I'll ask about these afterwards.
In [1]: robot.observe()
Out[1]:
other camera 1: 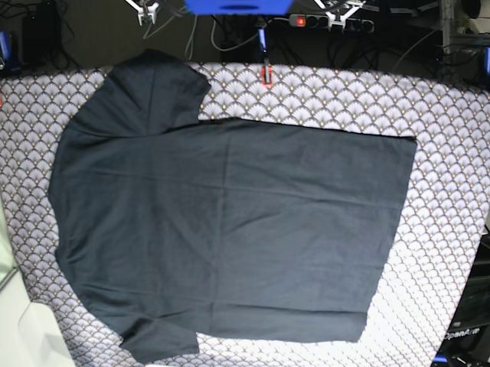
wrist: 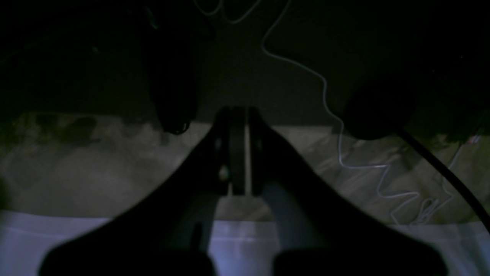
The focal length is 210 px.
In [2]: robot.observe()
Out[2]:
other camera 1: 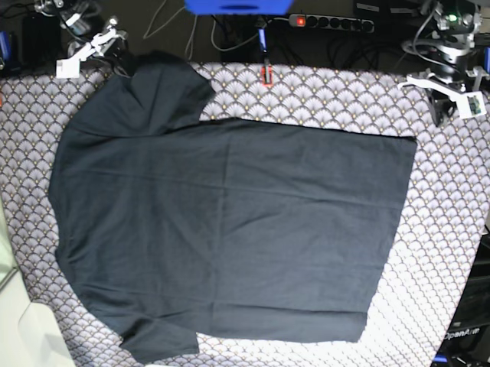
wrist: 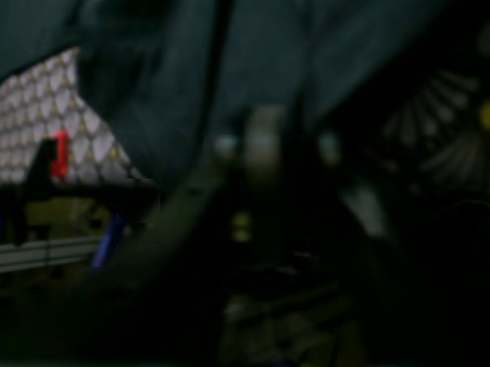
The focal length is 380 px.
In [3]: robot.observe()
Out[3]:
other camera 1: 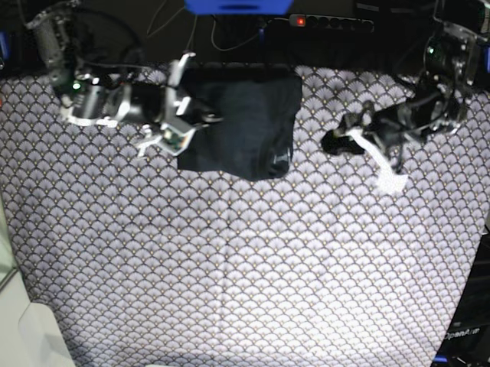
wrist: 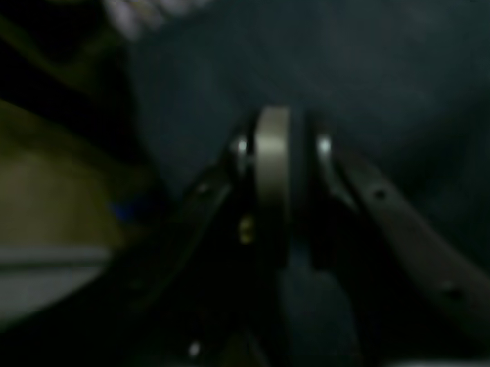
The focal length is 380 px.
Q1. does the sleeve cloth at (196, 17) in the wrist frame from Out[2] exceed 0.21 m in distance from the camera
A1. No.

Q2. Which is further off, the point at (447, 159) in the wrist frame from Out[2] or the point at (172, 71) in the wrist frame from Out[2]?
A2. The point at (172, 71) in the wrist frame from Out[2] sits farther back.

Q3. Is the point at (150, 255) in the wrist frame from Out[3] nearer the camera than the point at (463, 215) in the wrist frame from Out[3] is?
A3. Yes.

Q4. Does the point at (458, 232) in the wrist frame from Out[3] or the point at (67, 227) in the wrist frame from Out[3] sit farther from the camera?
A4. I'd go with the point at (67, 227) in the wrist frame from Out[3].

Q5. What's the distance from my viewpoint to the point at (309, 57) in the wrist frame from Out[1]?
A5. About 0.269 m.

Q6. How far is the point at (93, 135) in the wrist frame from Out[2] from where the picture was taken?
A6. The camera is 0.258 m from the point at (93, 135) in the wrist frame from Out[2].

